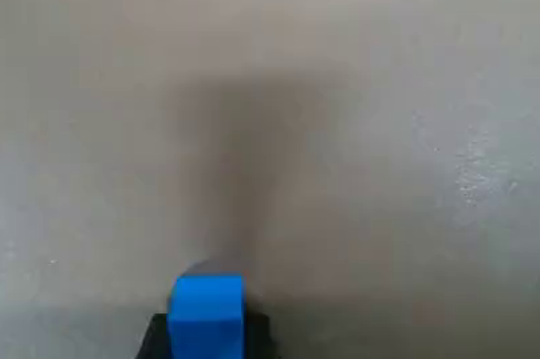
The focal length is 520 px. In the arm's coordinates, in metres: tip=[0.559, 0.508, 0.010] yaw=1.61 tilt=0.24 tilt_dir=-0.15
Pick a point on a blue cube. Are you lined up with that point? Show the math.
Blue cube: pixel (208, 316)
Going straight down, the gripper lands at: (214, 336)
Gap right in the picture ≈ 0.001 m
Gap up in the picture ≈ 0.022 m
Picture right, in the arm's axes = (cos(yaw), sin(yaw)) = (cos(1.61), sin(1.61)) = (-0.039, 0.999)
Picture up, in the arm's axes = (-sin(yaw), cos(yaw)) = (-0.999, -0.039)
Move = gap right · picture right + gap up · picture up = 0.001 · (-0.039, 0.999) + 0.022 · (-0.999, -0.039) = (-0.022, 0.000) m
Target = tip + move = (0.559, 0.508) + (-0.022, 0.000) = (0.537, 0.508) m
Distance to move = √((-0.022)² + 0.000²) = 0.022 m
Lined up (within 0.02 m)? 0.022 ≥ 0.02, so no
